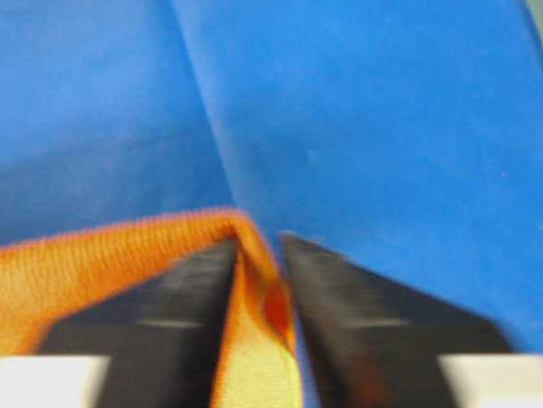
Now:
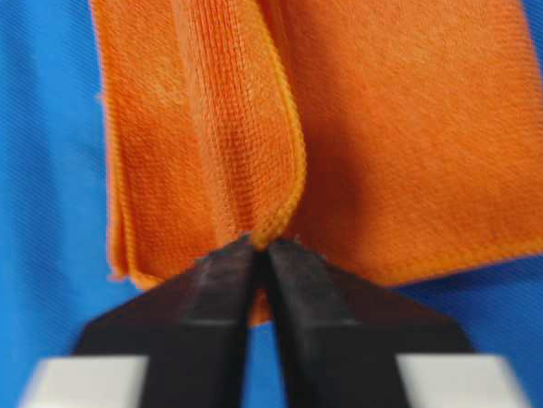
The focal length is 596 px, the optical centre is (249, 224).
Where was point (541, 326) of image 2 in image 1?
out of view
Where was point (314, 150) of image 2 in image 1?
out of view
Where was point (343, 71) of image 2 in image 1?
out of view
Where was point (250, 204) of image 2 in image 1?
out of view
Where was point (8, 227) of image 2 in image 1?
out of view
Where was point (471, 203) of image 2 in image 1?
out of view
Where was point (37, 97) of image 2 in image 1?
out of view
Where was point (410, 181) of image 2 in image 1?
out of view
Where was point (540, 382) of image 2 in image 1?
out of view
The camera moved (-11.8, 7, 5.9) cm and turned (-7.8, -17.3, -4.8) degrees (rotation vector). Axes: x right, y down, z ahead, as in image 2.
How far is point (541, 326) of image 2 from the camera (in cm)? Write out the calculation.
Same point in image 1: out of view, so can't triangulate
Depth: about 18.8 cm
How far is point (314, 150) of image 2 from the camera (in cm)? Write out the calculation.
Same point in image 1: out of view, so can't triangulate
Depth: about 19.1 cm
